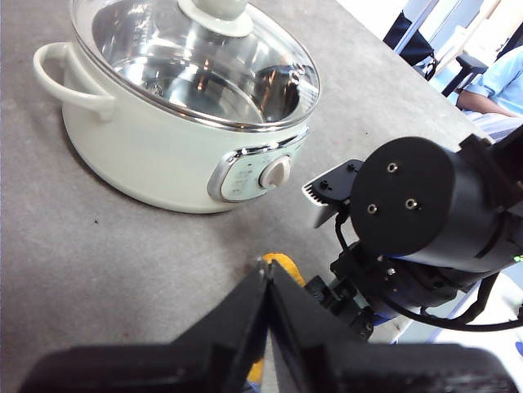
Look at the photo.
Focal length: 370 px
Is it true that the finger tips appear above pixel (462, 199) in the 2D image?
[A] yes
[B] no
[B] no
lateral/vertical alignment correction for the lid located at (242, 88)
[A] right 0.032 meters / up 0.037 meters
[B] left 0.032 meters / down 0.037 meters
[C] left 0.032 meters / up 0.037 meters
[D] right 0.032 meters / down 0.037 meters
[C] left 0.032 meters / up 0.037 meters
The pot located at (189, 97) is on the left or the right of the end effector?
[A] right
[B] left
[B] left
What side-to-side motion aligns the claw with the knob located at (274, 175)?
right 0.006 meters
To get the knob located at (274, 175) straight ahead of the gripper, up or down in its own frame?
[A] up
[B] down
[B] down
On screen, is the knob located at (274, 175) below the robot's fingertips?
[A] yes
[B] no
[B] no
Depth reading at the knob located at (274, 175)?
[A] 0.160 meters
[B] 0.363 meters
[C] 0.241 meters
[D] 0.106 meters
[B] 0.363 meters
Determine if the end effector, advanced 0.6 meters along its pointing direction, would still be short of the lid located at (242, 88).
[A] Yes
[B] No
[B] No
